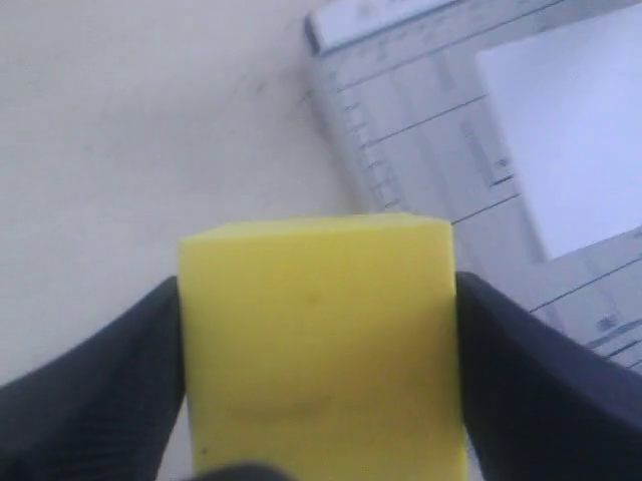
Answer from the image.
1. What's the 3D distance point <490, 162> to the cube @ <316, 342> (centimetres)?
Approximately 17.1 cm.
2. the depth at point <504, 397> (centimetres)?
It's about 9.3 cm away.
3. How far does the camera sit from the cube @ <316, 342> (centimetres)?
10.7 cm, roughly.
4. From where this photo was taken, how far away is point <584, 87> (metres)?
Estimated at 0.259 m.
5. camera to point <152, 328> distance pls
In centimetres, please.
The depth is 10.1 cm.
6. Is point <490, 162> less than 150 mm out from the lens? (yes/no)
no
